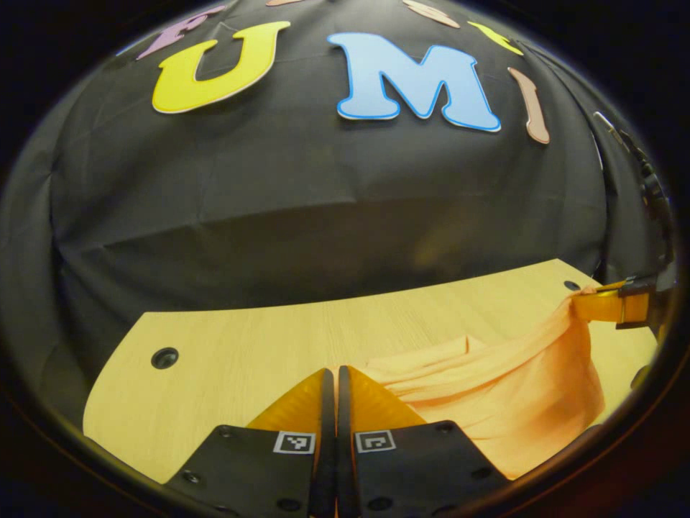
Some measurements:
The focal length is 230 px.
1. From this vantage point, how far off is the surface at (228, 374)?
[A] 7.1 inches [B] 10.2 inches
B
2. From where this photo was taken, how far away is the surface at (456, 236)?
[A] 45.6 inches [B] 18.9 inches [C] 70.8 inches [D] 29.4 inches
B
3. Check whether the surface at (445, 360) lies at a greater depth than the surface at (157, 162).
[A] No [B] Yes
A
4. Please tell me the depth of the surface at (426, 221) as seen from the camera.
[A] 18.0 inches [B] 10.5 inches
A
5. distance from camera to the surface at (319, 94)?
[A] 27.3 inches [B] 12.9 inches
B
